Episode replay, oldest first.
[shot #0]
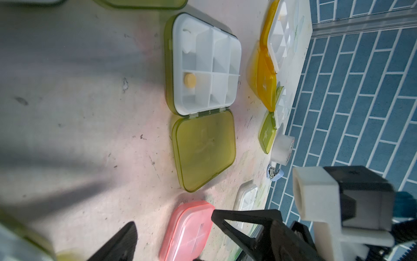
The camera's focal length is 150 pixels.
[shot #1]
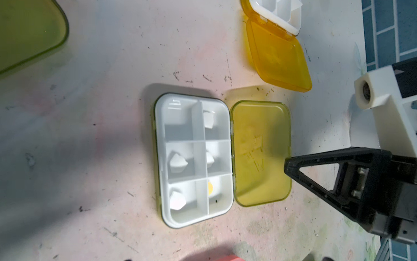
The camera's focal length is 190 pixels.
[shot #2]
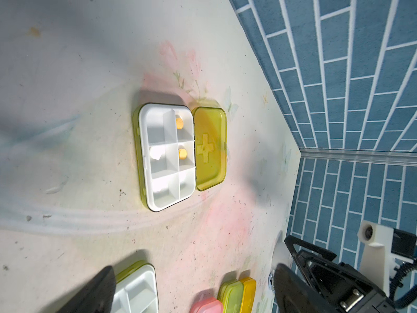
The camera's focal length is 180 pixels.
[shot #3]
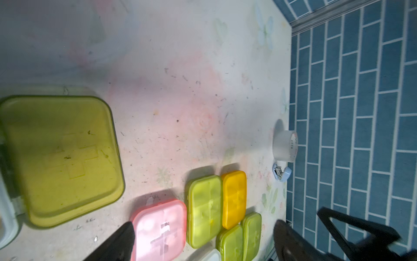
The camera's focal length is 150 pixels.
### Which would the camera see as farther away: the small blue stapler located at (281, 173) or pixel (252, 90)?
The small blue stapler located at (281, 173)

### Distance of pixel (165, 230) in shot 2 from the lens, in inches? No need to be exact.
8 inches

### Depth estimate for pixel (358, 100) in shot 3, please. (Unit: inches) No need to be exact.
18 inches

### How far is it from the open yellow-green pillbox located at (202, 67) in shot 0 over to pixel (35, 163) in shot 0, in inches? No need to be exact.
5 inches

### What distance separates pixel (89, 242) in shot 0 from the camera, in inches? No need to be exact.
4 inches

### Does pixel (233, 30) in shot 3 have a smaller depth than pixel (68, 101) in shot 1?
No

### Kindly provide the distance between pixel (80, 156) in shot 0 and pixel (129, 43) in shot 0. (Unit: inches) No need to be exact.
3 inches

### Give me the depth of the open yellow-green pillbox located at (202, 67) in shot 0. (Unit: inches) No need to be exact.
5 inches

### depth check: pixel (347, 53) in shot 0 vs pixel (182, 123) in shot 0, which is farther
Pixel (347, 53) in shot 0

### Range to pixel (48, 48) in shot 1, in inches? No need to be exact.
5 inches

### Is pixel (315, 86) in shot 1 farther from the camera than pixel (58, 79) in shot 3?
Yes

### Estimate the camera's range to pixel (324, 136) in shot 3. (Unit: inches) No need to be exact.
21 inches

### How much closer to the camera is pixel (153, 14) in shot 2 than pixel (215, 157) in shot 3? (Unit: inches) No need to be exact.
4 inches

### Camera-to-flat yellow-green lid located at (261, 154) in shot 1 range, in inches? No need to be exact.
8 inches

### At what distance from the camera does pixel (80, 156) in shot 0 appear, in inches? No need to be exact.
3 inches

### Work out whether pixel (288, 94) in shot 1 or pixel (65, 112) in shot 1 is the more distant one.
Pixel (288, 94) in shot 1

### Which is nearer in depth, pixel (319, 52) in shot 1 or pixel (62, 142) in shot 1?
Pixel (62, 142) in shot 1

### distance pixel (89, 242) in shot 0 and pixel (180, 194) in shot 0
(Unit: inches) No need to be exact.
3 inches

